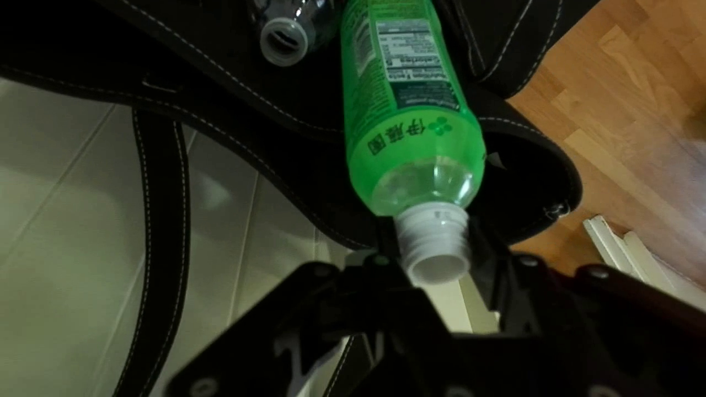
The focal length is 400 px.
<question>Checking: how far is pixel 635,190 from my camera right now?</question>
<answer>1331mm</answer>
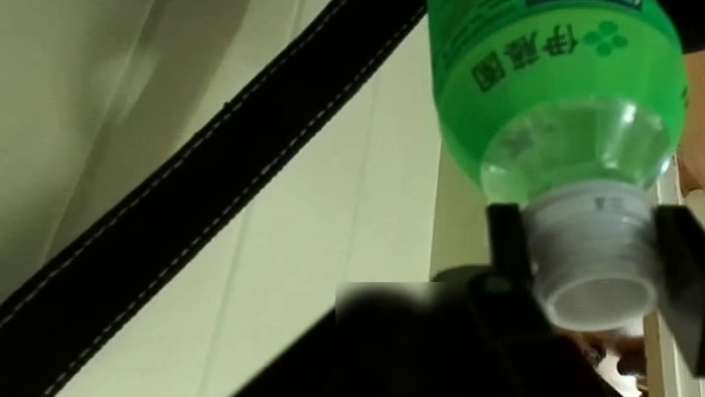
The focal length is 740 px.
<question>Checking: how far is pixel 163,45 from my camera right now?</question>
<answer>351mm</answer>
